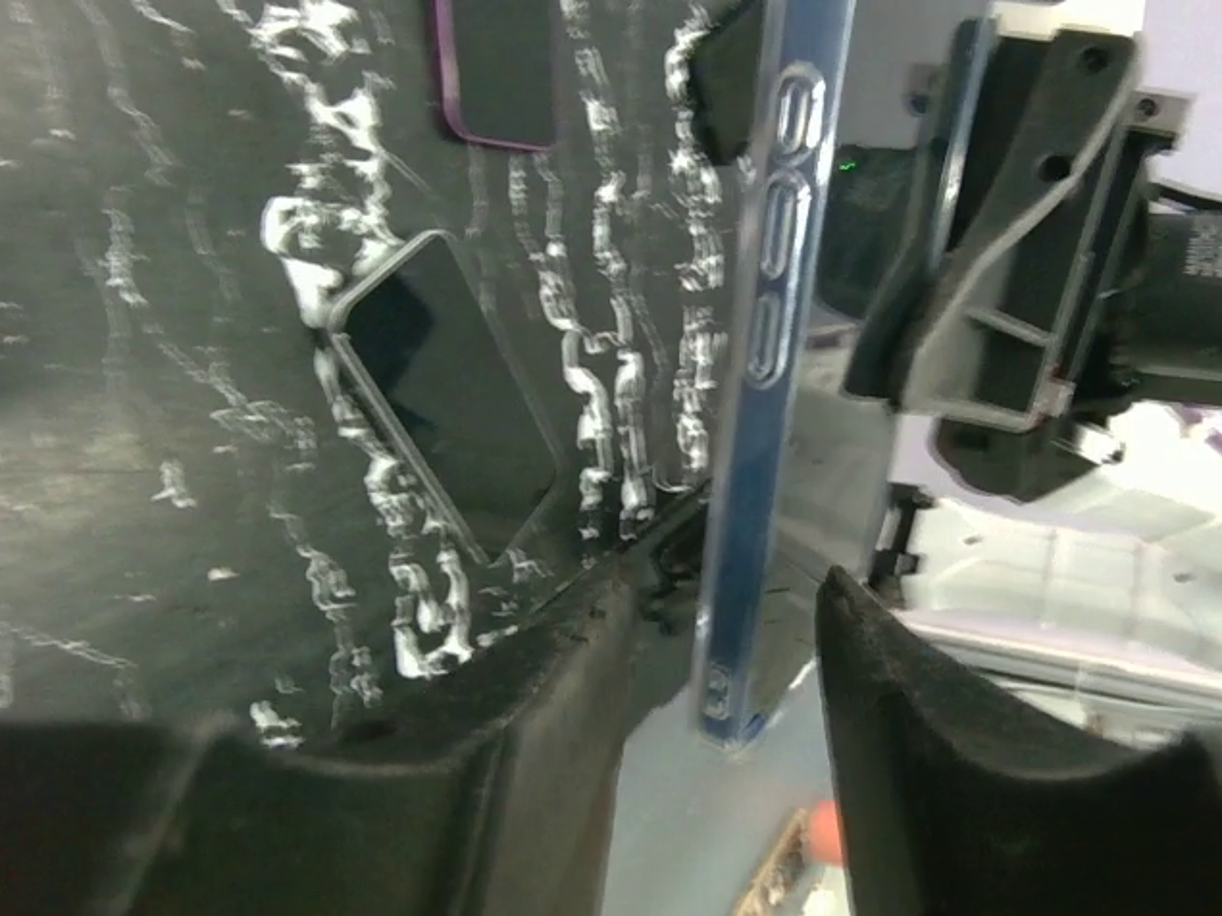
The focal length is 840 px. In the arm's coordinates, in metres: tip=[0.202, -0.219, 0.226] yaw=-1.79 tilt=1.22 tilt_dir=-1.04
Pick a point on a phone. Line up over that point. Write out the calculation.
Phone: at (512, 77)
Where the gripper would land: (78, 471)
Gap right in the image ≈ 0.186 m
Gap up in the image ≈ 0.152 m
Image right, in the arm's axes = (cos(yaw), sin(yaw)) = (cos(-1.79), sin(-1.79)) = (-0.217, -0.976)
Image up, in the arm's axes = (-sin(yaw), cos(yaw)) = (0.976, -0.217)
Move = gap right × image right + gap up × image up = 0.186 × (-0.217, -0.976) + 0.152 × (0.976, -0.217) = (0.108, -0.215) m
Goal = tip + move = (0.202, -0.219) + (0.108, -0.215) = (0.310, -0.434) m
Length of the move = √(0.108² + (-0.215)²) = 0.241 m
Lined up to begin with (within 0.02 m)? 0.241 ≥ 0.02, so no
